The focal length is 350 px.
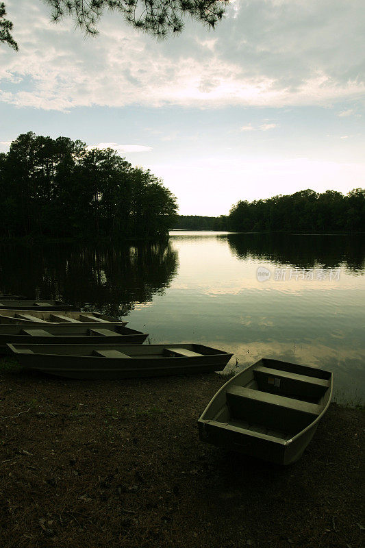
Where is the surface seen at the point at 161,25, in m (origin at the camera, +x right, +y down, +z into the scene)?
(-0.54, -6.35, 8.93)

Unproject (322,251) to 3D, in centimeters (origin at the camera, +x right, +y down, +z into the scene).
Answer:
(2025, -323, 5072)

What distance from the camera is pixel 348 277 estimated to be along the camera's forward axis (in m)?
25.9

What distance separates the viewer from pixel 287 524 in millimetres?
4156

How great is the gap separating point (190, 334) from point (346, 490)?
8.47m

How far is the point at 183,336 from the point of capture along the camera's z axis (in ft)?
41.9

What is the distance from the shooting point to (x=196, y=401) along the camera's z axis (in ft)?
25.2

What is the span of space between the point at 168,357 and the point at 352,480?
194 inches

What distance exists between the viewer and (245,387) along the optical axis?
261 inches

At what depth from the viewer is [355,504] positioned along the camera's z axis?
4.51 metres

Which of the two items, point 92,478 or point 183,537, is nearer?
point 183,537

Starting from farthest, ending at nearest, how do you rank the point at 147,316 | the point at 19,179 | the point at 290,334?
the point at 19,179, the point at 147,316, the point at 290,334

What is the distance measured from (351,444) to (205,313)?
1020cm

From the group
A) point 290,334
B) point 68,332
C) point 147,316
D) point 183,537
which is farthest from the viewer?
point 147,316

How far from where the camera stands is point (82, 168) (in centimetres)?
7406

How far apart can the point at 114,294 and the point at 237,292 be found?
7.41 metres

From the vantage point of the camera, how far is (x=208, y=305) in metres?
17.5

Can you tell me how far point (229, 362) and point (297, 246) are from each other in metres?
57.8

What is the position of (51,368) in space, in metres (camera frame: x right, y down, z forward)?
(-3.02, 2.16, 8.03)

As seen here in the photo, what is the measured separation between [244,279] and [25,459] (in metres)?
22.6

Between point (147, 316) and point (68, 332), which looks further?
point (147, 316)

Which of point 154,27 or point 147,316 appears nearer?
point 154,27

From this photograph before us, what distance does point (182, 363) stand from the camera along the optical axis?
8.93 m
